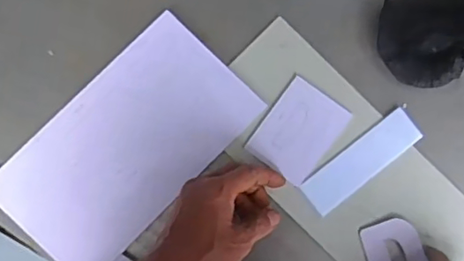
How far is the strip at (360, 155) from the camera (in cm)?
56.9
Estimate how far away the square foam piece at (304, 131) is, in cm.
56.2
